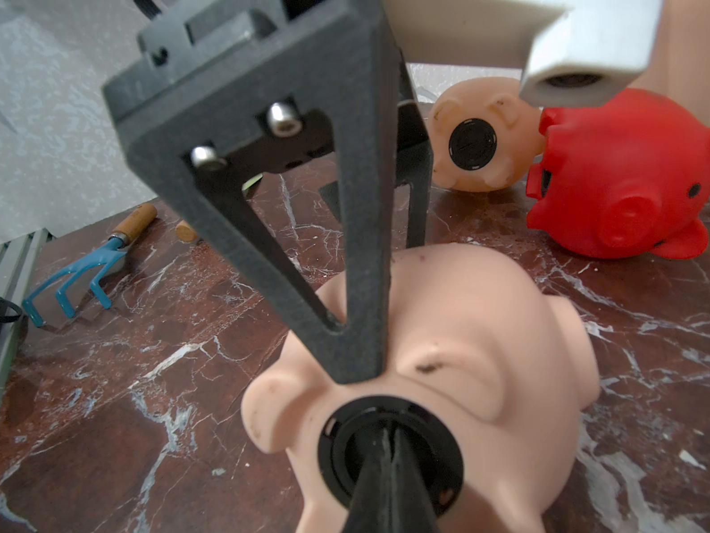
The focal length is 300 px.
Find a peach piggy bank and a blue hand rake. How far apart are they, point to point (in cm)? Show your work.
Peach piggy bank: pixel (490, 352), depth ≈ 7.6 cm
Blue hand rake: pixel (109, 253), depth ≈ 32.7 cm
Offset in the image plane ≈ 33.1 cm
Depth offset = 32.7 - 7.6 = 25.1 cm
Total distance = √(offset in the image plane² + depth offset²) = √(33.1² + 25.1²) = 41.5 cm
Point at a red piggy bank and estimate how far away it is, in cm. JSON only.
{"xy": [624, 179], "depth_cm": 18.0}
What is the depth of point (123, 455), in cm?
18.1
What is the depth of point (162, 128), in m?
0.065
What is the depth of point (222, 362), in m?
0.222
